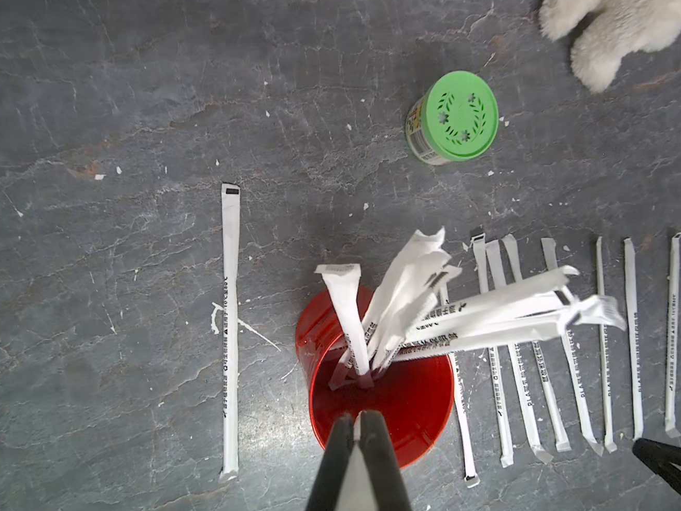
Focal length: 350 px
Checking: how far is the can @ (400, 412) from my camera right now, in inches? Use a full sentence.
In camera coordinates, the can @ (400, 412) has a depth of 10.2 inches.
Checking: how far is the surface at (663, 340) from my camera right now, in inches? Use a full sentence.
In camera coordinates, the surface at (663, 340) has a depth of 16.2 inches.
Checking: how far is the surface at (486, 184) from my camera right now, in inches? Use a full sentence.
In camera coordinates, the surface at (486, 184) has a depth of 13.6 inches.
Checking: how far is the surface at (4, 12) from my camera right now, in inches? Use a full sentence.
In camera coordinates, the surface at (4, 12) has a depth of 10.1 inches.
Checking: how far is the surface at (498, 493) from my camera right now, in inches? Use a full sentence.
In camera coordinates, the surface at (498, 493) has a depth of 14.8 inches.
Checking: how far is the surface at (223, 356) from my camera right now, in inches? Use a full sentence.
In camera coordinates, the surface at (223, 356) has a depth of 12.0 inches.
